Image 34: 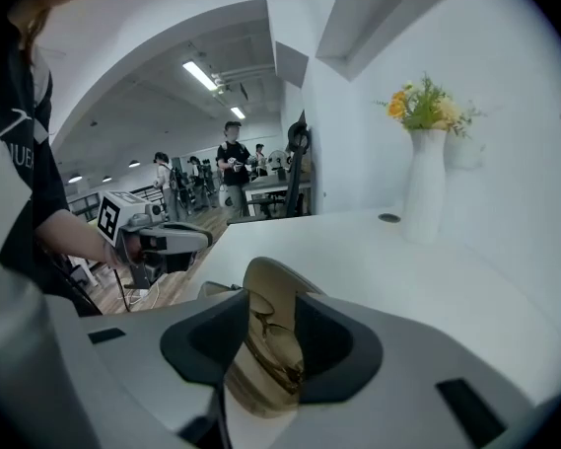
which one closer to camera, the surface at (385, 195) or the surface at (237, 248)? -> The surface at (237, 248).
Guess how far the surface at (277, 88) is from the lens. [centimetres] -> 306.8 cm.
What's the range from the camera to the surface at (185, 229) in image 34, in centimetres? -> 22.8 cm.
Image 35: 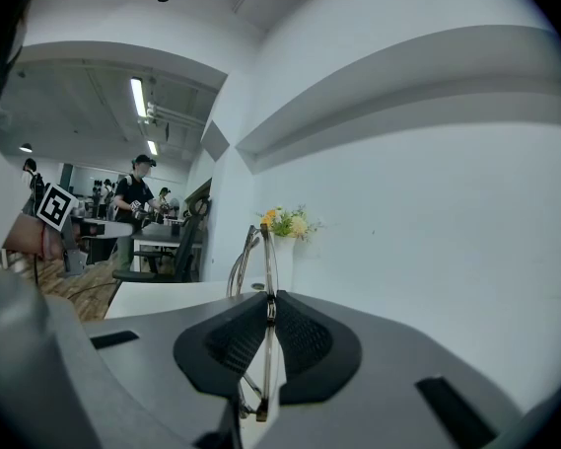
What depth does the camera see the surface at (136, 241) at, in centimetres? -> 98.9 cm.
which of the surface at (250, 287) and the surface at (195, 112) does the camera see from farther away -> The surface at (195, 112).
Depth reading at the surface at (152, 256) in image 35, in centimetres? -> 101.9 cm.
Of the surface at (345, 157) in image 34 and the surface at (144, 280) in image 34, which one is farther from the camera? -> The surface at (345, 157) in image 34.
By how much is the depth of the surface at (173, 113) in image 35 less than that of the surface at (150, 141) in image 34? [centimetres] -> 98.4 cm.
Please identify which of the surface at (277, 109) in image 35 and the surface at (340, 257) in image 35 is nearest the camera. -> The surface at (340, 257) in image 35.
